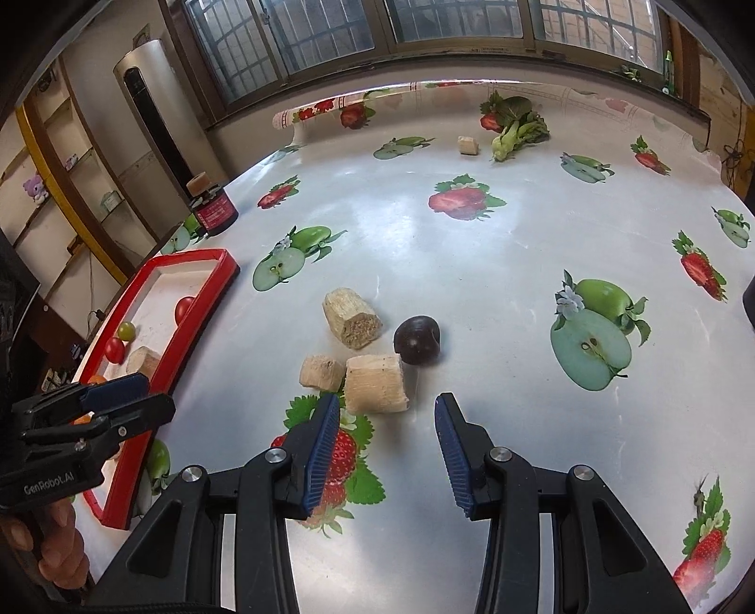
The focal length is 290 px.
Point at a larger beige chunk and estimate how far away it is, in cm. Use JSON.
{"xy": [355, 322], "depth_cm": 17.3}
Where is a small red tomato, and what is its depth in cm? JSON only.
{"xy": [184, 303], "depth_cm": 22.4}
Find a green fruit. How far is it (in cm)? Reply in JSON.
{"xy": [591, 348], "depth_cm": 14.7}
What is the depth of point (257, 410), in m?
0.18
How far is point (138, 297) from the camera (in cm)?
30.4
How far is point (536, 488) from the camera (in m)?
0.06
